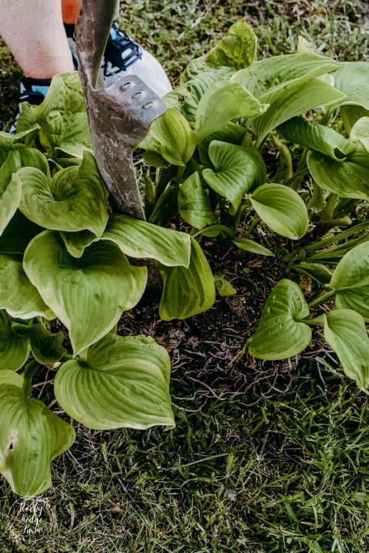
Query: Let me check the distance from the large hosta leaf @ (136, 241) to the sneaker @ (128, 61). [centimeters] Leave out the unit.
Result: 50.1
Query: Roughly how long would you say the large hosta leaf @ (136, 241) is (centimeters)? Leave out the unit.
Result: 17.2
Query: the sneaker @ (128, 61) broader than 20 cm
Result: No.
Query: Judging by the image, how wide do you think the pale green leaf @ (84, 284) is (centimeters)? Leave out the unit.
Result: 14.8
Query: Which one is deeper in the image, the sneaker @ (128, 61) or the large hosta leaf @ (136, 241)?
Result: sneaker
